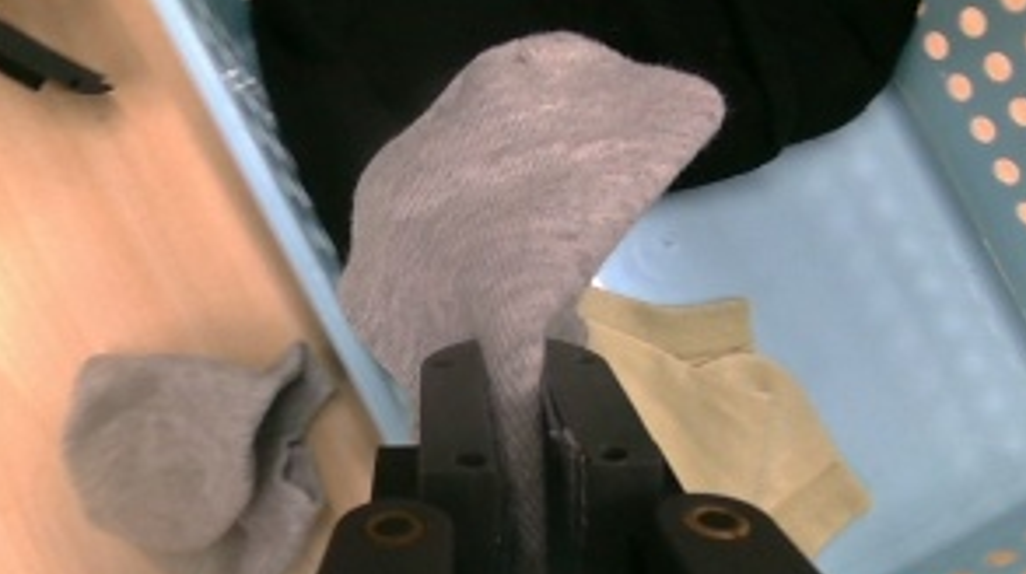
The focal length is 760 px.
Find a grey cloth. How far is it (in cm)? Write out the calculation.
Position in the image: (187, 449)
Edge pixels: (71, 470), (316, 470)
Size in pixels = 316 - 71 = 245 px
True size: about 7.8 cm
Depth = focal length * true size / size in pixels = 760 * 7.8 / 245 = 24.2 cm
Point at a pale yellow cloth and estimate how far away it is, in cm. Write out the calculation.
Position in the image: (726, 411)
Edge pixels: (655, 305), (819, 548)
Size in pixels = sqrt((819 - 655)^2 + (548 - 305)^2) = 293 px
True size: about 9.9 cm
Depth = focal length * true size / size in pixels = 760 * 9.9 / 293 = 25.7 cm
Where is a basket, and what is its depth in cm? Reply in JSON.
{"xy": [950, 246], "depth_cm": 25.8}
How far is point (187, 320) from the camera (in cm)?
26.3
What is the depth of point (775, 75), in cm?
23.8
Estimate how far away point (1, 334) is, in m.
0.265
